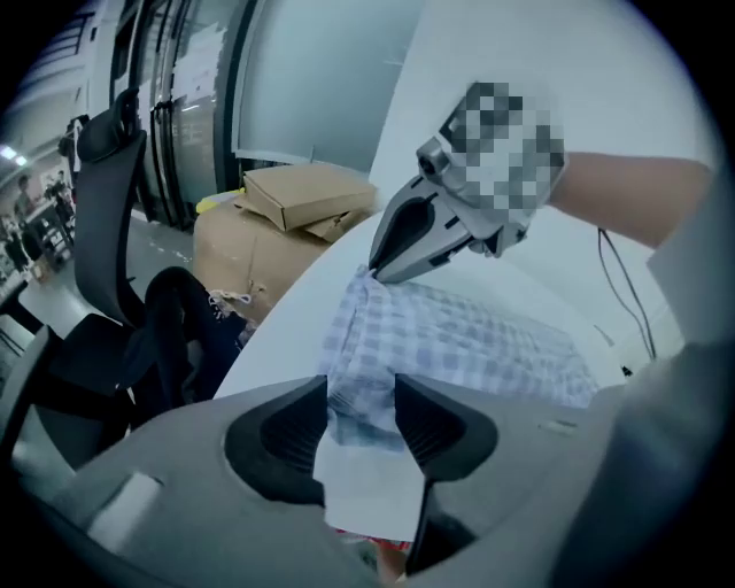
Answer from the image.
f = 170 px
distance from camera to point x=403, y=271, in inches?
6.4
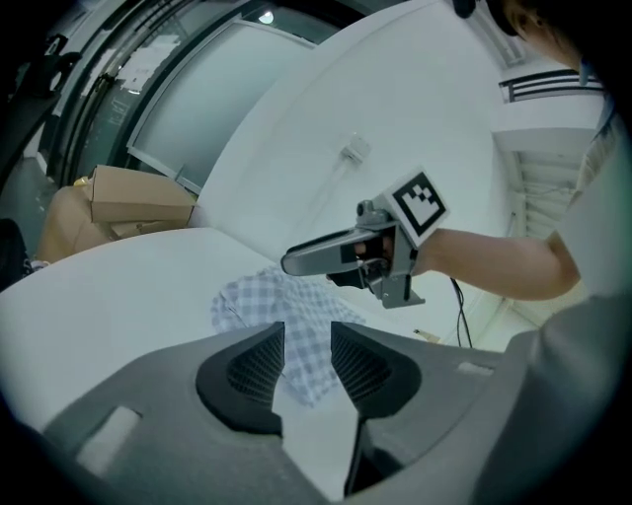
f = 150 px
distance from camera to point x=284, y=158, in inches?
17.3
